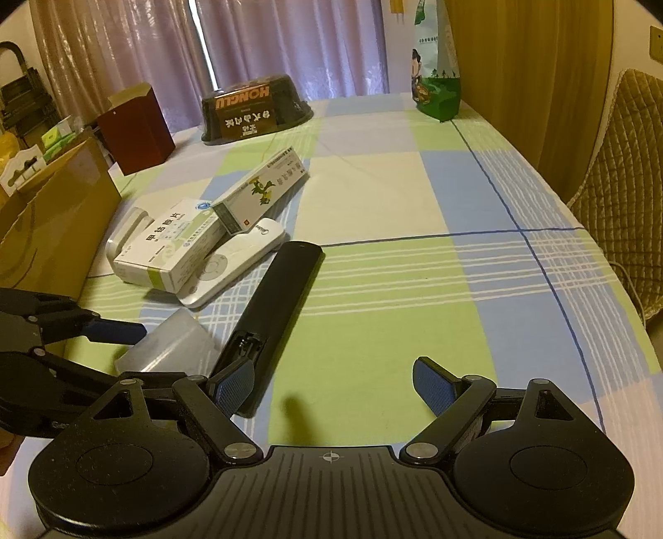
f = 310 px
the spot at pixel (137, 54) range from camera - 97.8 centimeters.
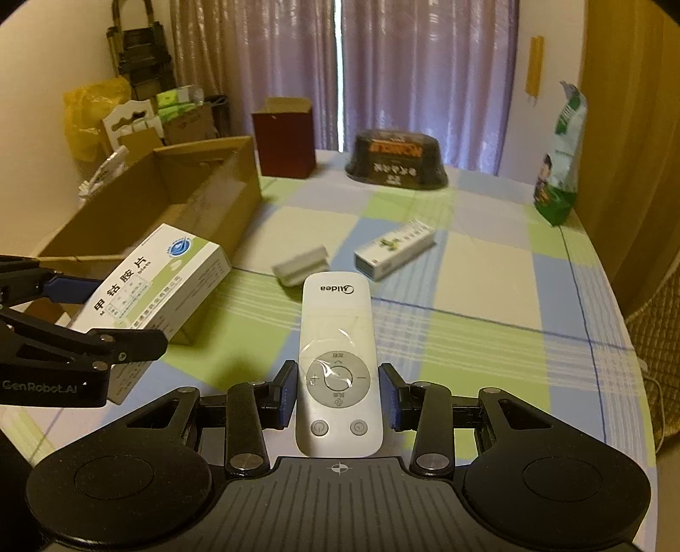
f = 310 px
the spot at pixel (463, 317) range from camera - 35.6 centimeters.
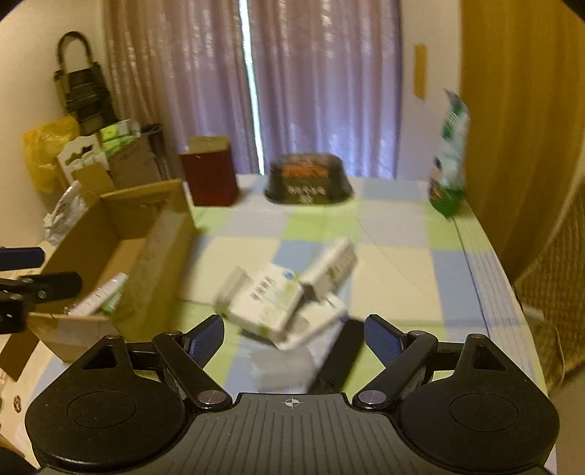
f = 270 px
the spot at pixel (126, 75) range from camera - 134.7 centimeters.
